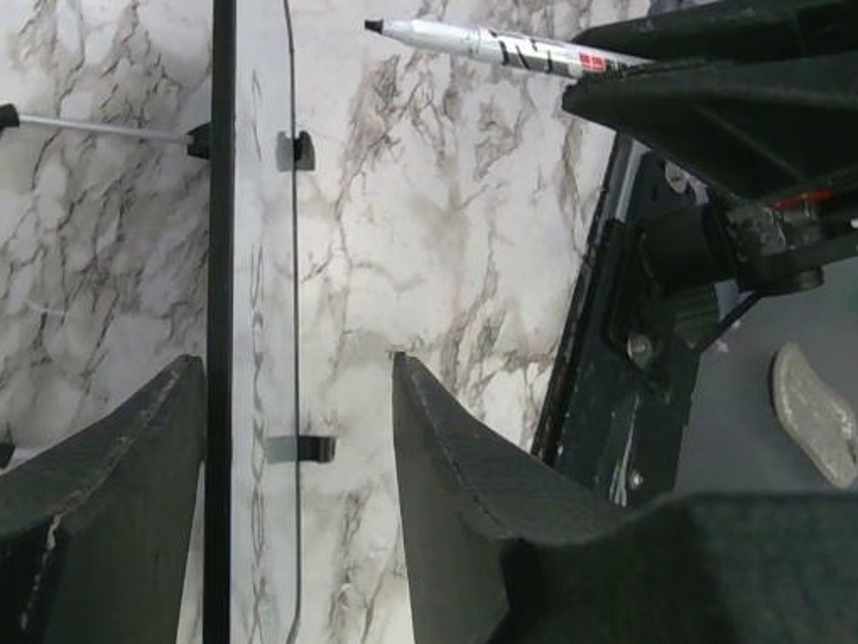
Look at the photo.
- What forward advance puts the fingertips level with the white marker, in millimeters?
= 112
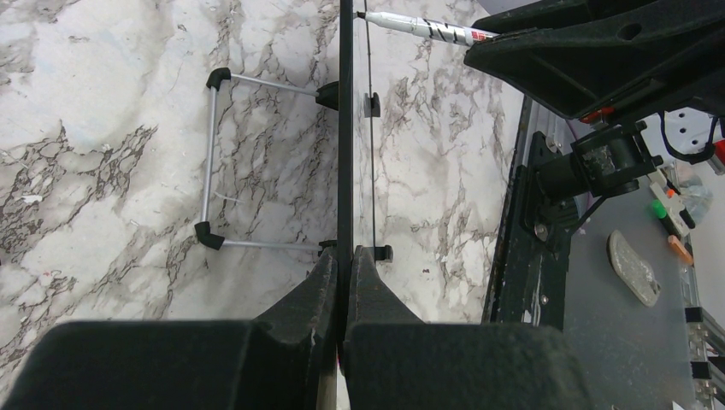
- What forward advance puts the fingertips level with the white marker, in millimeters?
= 132
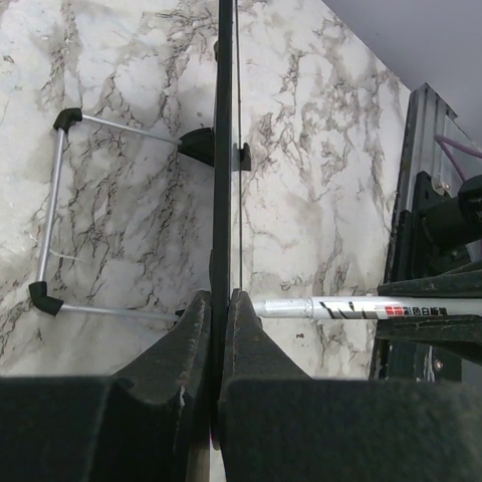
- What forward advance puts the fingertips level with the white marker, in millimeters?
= 18
